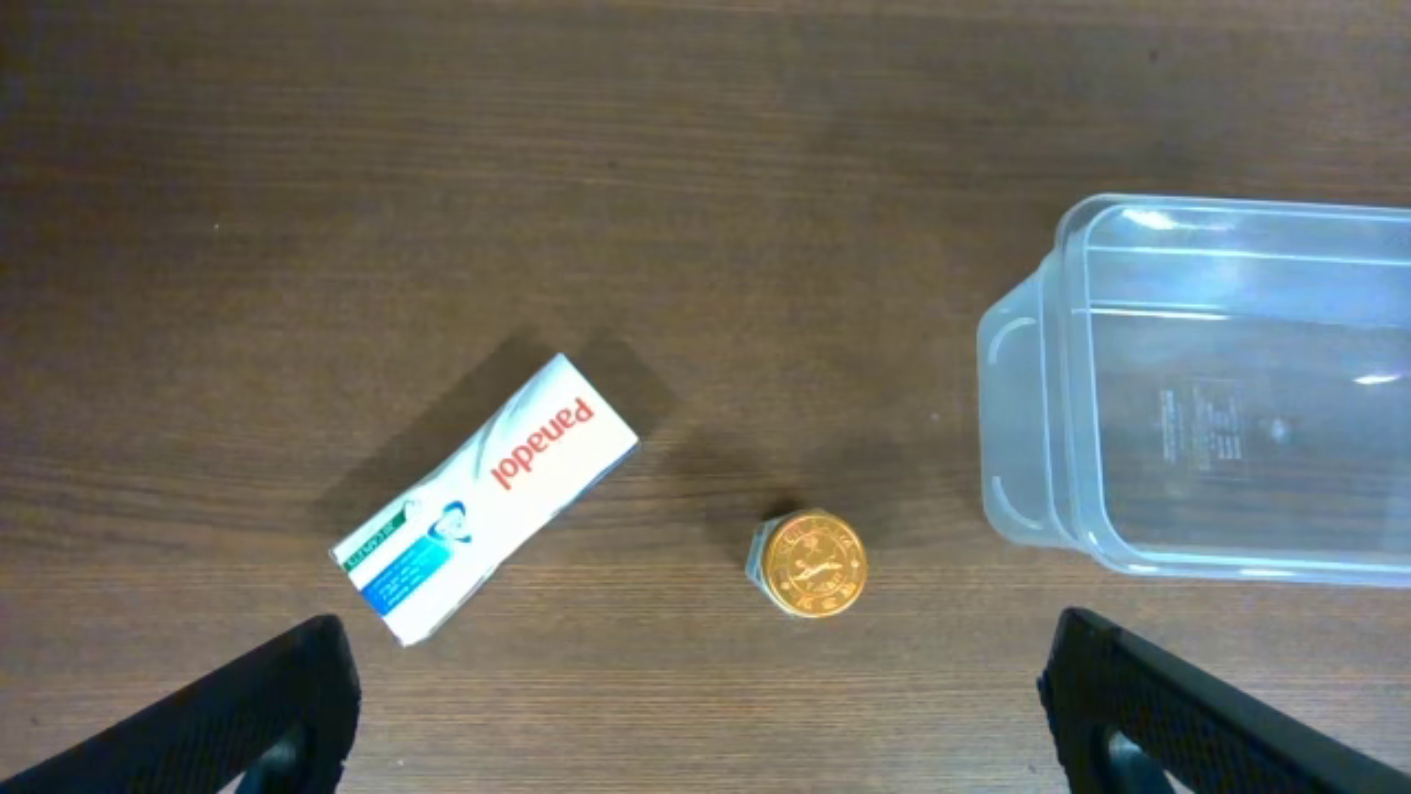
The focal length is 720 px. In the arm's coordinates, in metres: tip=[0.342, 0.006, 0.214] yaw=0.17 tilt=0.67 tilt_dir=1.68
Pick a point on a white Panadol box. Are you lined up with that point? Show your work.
White Panadol box: pixel (428, 548)
Where the gripper would land if lowered vertically: (677, 584)
Error right in the image ≈ -0.098 m
Error up in the image ≈ 0.014 m
Image right, in the arm's axes = (cos(yaw), sin(yaw)) = (cos(0.17), sin(0.17)) = (0.986, 0.169)
Image up, in the arm's axes = (-sin(yaw), cos(yaw)) = (-0.169, 0.986)
Move = error right · image right + error up · image up = -0.098 · (0.986, 0.169) + 0.014 · (-0.169, 0.986) = (-0.099, -0.003) m
New position = tip + move = (0.342, 0.006) + (-0.099, -0.003) = (0.243, 0.003) m
Length of the move = √((-0.099)² + (-0.003)²) = 0.099 m
Lined up (within 0.02 m)? 0.099 ≥ 0.02, so no
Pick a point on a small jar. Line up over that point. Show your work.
Small jar: pixel (805, 565)
Where the gripper would land if lowered vertically: (677, 584)
Error right in the image ≈ 0.047 m
Error up in the image ≈ 0.009 m
Image right, in the arm's axes = (cos(yaw), sin(yaw)) = (cos(0.17), sin(0.17)) = (0.986, 0.169)
Image up, in the arm's axes = (-sin(yaw), cos(yaw)) = (-0.169, 0.986)
Move = error right · image right + error up · image up = 0.047 · (0.986, 0.169) + 0.009 · (-0.169, 0.986) = (0.045, 0.017) m
New position = tip + move = (0.342, 0.006) + (0.045, 0.017) = (0.387, 0.023) m
Length of the move = √(0.045² + 0.017²) = 0.048 m
Lined up to begin with (within 0.02 m)? 0.048 ≥ 0.02, so no
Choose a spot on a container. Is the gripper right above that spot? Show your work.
Container: pixel (1198, 342)
Where the gripper would land if lowered vertically: (677, 584)
Error right in the image ≈ 0.254 m
Error up in the image ≈ 0.117 m
Image right, in the arm's axes = (cos(yaw), sin(yaw)) = (cos(0.17), sin(0.17)) = (0.986, 0.169)
Image up, in the arm's axes = (-sin(yaw), cos(yaw)) = (-0.169, 0.986)
Move = error right · image right + error up · image up = 0.254 · (0.986, 0.169) + 0.117 · (-0.169, 0.986) = (0.231, 0.158) m
New position = tip + move = (0.342, 0.006) + (0.231, 0.158) = (0.573, 0.164) m
Length of the move = √(0.231² + 0.158²) = 0.280 m
Lined up (within 0.02 m)? 0.280 ≥ 0.02, so no
